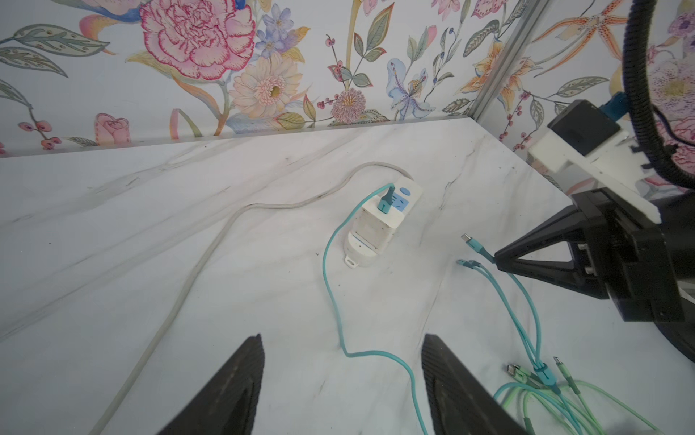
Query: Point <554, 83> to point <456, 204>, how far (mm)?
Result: 455 mm
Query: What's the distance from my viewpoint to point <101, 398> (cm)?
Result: 21.3 cm
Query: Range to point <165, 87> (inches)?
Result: 15.8 in
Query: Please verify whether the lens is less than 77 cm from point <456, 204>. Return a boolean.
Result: true
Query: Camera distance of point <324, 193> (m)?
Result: 0.422 m
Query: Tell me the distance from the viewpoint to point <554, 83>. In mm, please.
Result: 620 mm
